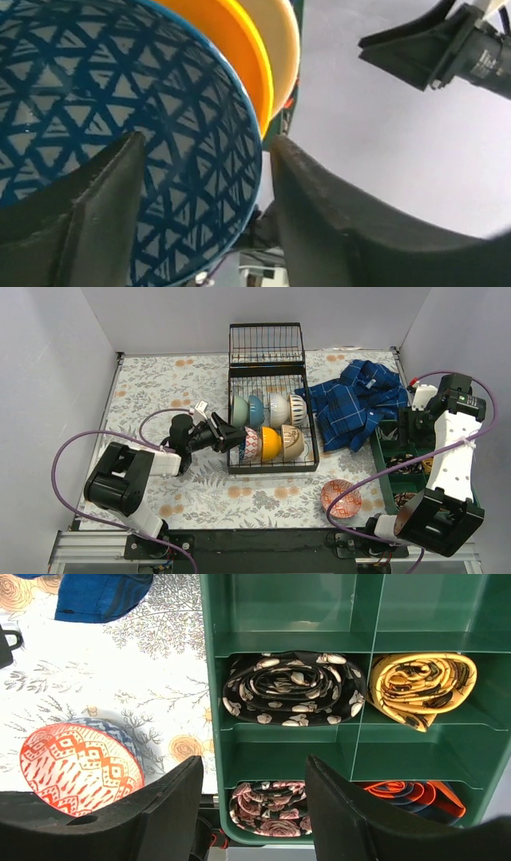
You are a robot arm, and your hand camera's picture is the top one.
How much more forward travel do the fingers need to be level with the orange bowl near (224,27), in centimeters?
5.8 cm
